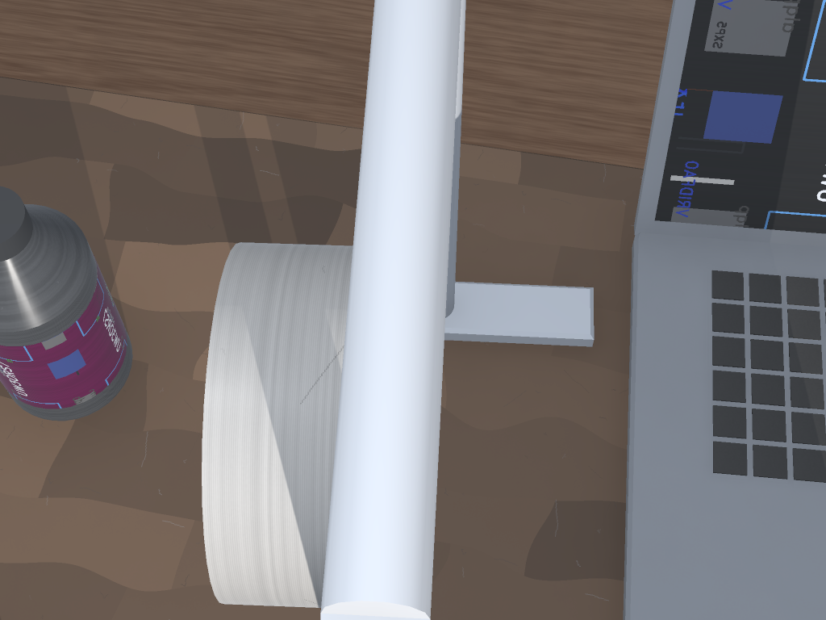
distance camera the surface at [338, 99] ~61.4 inches
How far off is the surface at [512, 123] from whoever took this picture? ~60.7 inches
How far apart are the surface at [512, 123] and the surface at [643, 22] in real space, point to point? ~8.6 inches
Any idea how far the surface at [383, 240] is from the surface at [72, 165]? ~21.2 inches
Tell me how far into the scene the surface at [643, 22] sits, measured from the camera. ~63.4 inches
Estimate how far from the lens the surface at [72, 165] is. ~29.3 inches
Which one's nearer, the surface at [383, 240] or the surface at [786, 302]? the surface at [383, 240]
